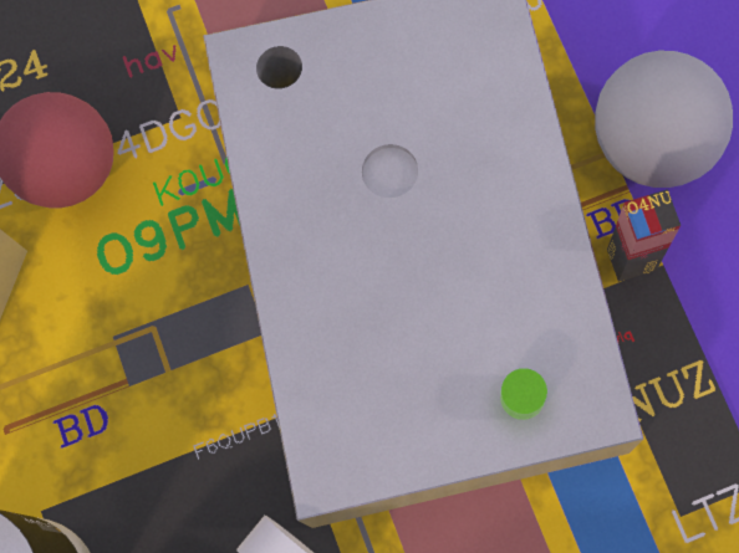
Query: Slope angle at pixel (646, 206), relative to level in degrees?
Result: 0
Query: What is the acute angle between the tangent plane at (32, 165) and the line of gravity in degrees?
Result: 54
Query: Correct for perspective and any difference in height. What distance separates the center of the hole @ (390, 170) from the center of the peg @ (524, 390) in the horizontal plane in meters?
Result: 0.09
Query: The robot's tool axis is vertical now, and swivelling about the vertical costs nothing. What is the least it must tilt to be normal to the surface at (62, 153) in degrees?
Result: 35
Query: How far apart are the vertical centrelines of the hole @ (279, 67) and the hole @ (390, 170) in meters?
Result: 0.05
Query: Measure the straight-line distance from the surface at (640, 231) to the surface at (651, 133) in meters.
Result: 0.04
